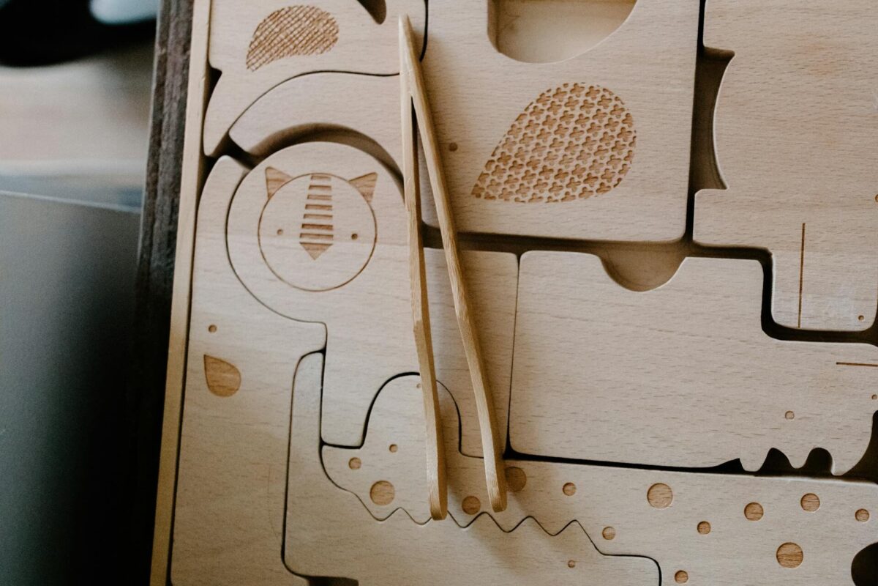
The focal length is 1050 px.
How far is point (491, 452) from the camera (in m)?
0.31
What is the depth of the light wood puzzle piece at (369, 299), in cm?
32.5
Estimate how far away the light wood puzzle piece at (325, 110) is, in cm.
32.8
